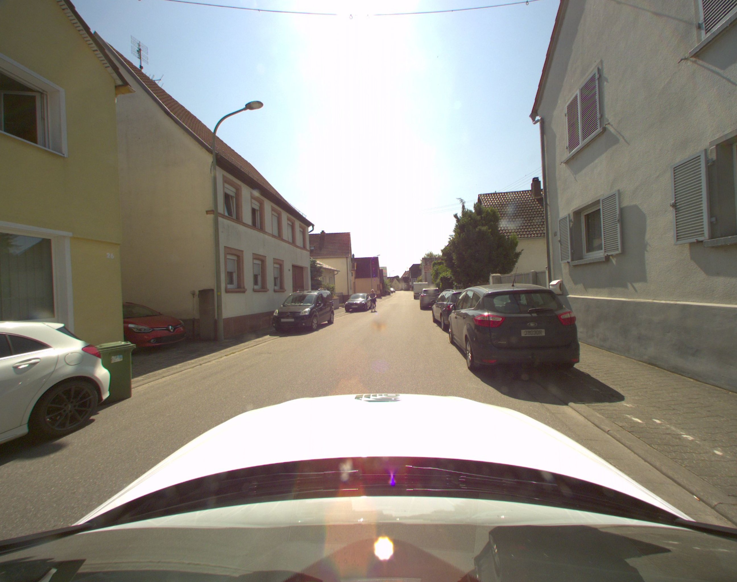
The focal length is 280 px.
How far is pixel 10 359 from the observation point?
116 inches

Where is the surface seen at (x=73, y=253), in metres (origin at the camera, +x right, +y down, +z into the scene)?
(-6.08, -0.72, 5.59)

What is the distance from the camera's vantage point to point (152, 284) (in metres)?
10.3

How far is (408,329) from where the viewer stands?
424 inches

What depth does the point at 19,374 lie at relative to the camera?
2.95m

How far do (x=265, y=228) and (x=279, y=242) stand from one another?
1.43 meters

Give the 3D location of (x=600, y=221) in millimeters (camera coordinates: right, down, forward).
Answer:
(4693, -1392, 5707)

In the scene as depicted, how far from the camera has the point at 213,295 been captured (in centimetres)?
985

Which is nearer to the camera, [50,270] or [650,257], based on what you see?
[650,257]

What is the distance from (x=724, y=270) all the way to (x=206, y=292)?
12092mm

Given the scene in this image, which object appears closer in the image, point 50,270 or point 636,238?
point 636,238

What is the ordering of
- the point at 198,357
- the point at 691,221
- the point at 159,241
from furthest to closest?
the point at 159,241
the point at 198,357
the point at 691,221

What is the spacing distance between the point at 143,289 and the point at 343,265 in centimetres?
2965

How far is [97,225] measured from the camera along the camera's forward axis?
6.00 m

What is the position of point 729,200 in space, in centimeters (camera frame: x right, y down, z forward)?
(463, -114, 359)

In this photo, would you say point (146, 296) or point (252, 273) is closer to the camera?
point (146, 296)

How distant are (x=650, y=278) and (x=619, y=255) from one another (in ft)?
2.72

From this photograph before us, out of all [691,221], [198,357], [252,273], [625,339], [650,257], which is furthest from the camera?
[252,273]

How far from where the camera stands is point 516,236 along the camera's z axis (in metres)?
17.2

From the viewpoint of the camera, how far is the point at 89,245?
5899 mm

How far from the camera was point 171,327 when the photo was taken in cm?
835

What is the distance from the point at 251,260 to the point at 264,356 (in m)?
6.37

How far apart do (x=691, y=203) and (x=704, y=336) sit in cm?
183
